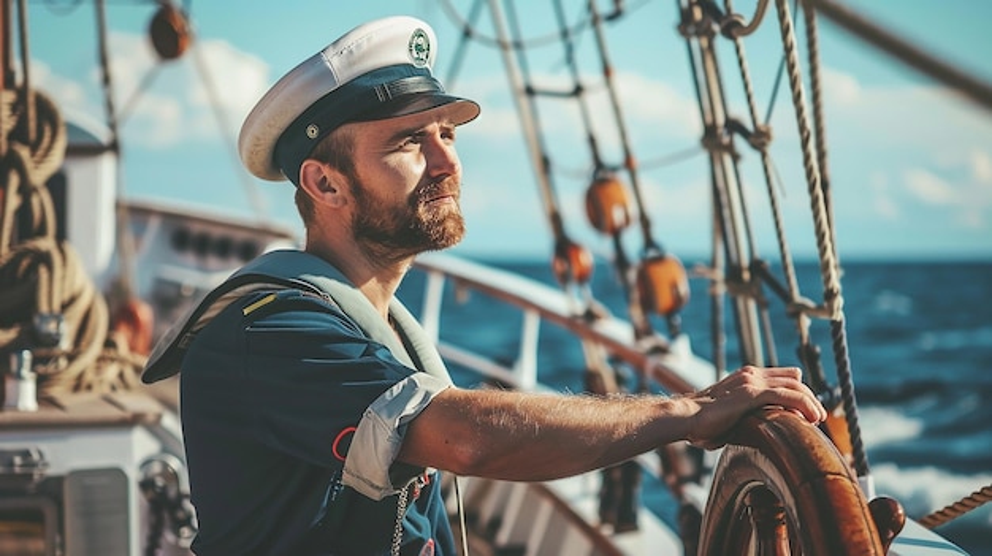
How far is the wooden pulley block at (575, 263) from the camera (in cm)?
513.7
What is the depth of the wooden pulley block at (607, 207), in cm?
494.1
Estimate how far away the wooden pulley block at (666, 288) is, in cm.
443.0
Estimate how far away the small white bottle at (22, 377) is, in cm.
263.7
